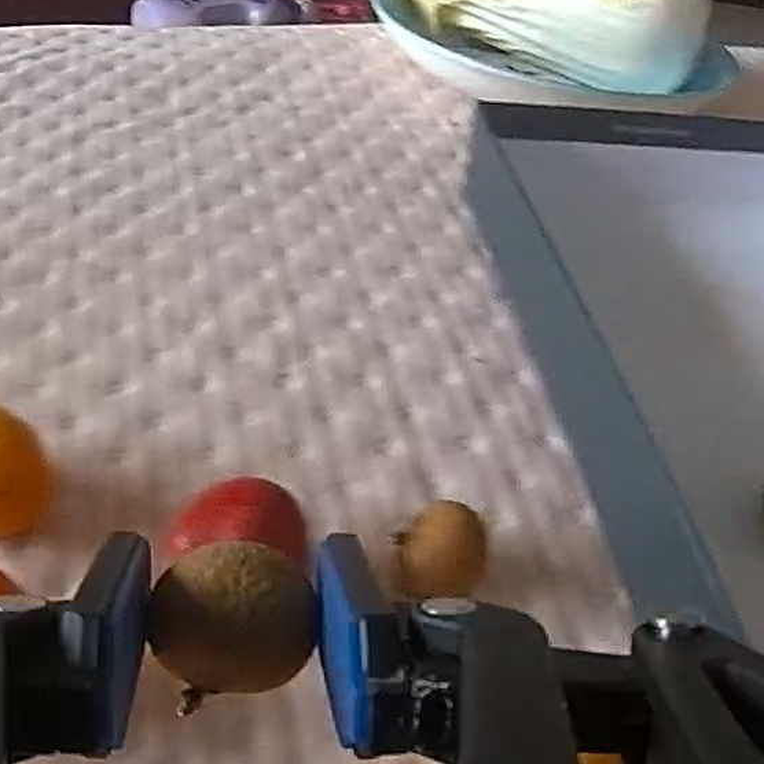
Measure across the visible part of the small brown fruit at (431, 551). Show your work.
True size ≈ 2.3 cm
Edge pixels: (395, 551), (488, 551)
Size in the image = 488 − 395 = 93 px
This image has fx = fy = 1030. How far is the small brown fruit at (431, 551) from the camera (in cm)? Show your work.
Distance from the camera = focal length × true size ÷ size in the image = 1030 × 2.3 ÷ 93 = 25.5 cm
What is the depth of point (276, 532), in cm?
23.0
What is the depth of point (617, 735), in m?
0.093
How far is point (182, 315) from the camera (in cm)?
34.5
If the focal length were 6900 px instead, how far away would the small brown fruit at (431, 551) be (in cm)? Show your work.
Distance from the camera = focal length × true size ÷ size in the image = 6900 × 2.3 ÷ 93 = 170.6 cm
